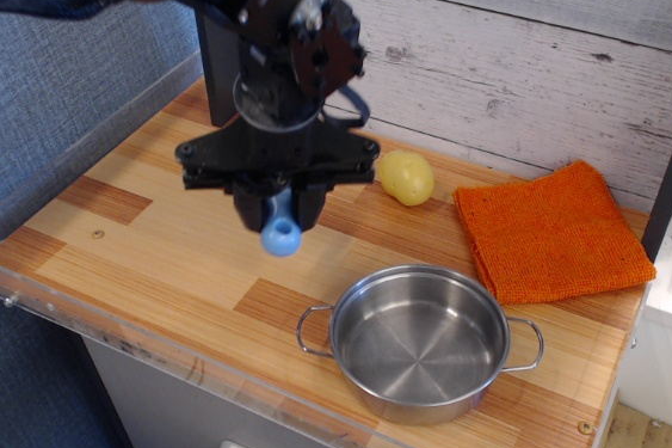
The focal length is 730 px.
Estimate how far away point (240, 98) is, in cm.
32.1
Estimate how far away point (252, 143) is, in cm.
34.2
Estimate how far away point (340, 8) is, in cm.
30.6
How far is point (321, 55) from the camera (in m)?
0.302
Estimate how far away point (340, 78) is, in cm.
31.2
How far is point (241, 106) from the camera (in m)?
0.319
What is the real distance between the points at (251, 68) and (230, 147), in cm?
6.7
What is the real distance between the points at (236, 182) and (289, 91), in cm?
8.3
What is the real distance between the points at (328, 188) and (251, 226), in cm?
5.8
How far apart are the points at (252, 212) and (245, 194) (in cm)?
2.0
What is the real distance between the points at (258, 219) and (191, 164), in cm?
5.6
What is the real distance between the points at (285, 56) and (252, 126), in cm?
4.1
